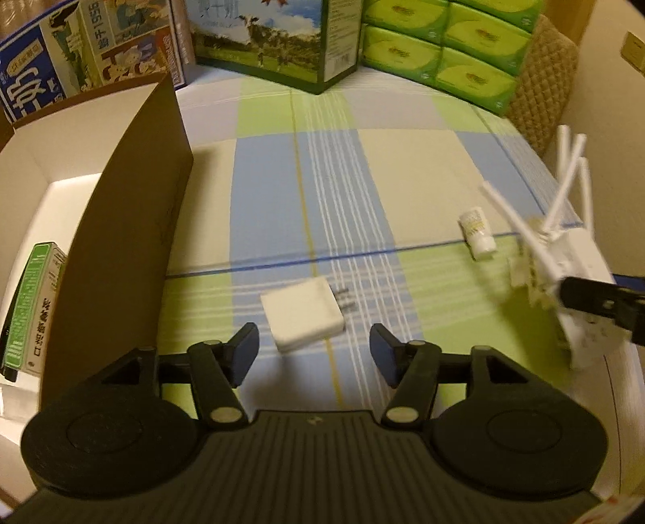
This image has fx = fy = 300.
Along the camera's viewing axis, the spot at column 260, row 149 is 13 inches out.
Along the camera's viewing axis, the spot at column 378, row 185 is 12 inches out.
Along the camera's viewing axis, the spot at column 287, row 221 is 11 inches out.
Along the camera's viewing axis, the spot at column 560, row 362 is 8 inches out.
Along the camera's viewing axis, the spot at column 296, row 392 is 8 inches out.
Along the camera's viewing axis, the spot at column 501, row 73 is 13 inches out.
